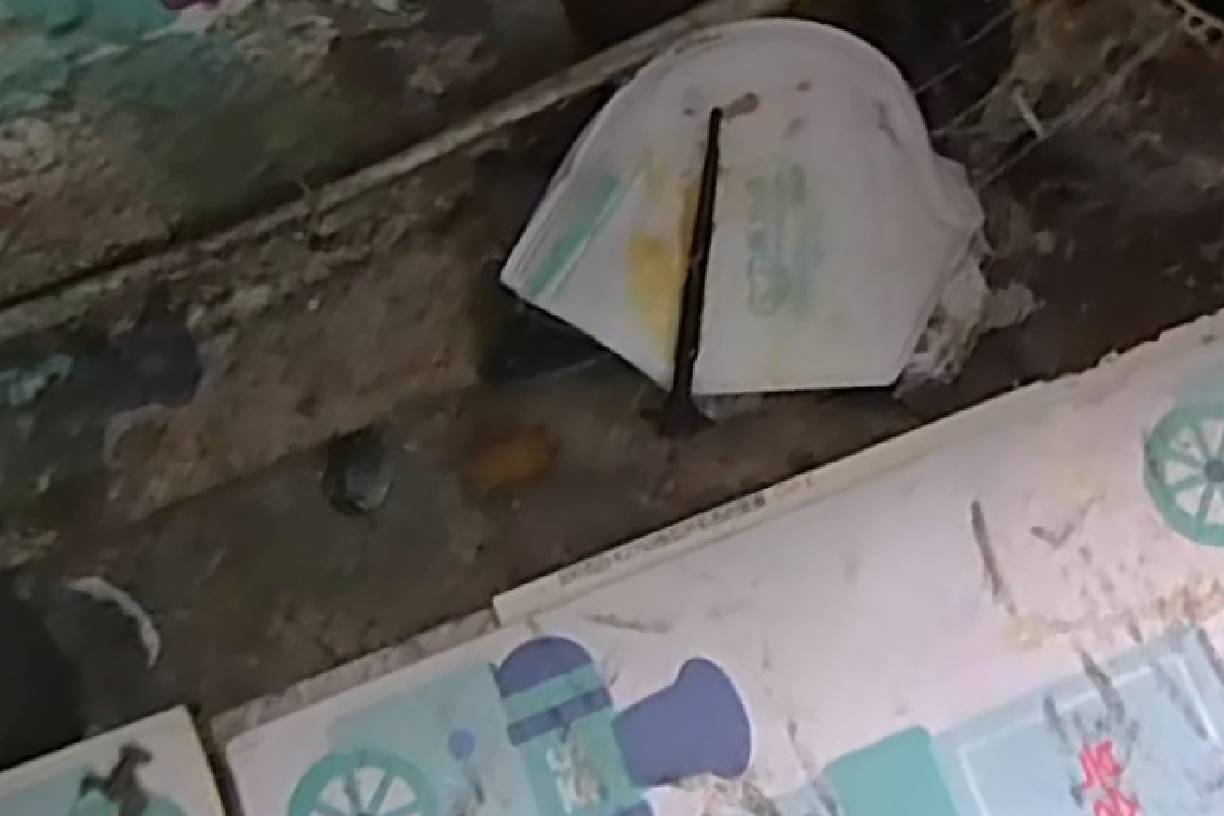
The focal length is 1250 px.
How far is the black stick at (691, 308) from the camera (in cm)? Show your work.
Edge pixels: (712, 110), (687, 434)
True size: about 9.2 cm
Apparent size = sqrt((712 - 687)^2 + (434 - 110)^2) = 325 px
Distance = focal length * true size / apparent size = 1250 * 9.2 / 325 = 35.4 cm
